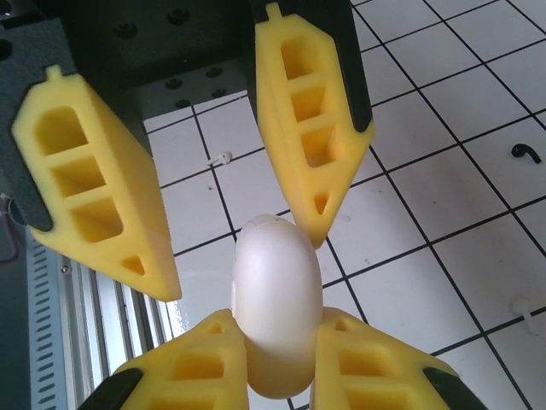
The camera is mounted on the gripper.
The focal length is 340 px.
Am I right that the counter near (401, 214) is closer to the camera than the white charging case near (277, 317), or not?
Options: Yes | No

No

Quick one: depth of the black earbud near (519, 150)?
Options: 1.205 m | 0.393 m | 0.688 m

0.393 m

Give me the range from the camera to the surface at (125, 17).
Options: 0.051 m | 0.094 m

0.094 m

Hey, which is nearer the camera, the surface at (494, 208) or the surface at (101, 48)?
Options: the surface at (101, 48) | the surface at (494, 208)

the surface at (101, 48)

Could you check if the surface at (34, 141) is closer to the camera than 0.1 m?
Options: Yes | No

Yes

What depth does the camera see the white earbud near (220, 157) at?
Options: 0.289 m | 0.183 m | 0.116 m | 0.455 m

0.455 m

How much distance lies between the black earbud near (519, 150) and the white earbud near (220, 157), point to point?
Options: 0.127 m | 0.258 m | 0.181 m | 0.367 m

0.367 m

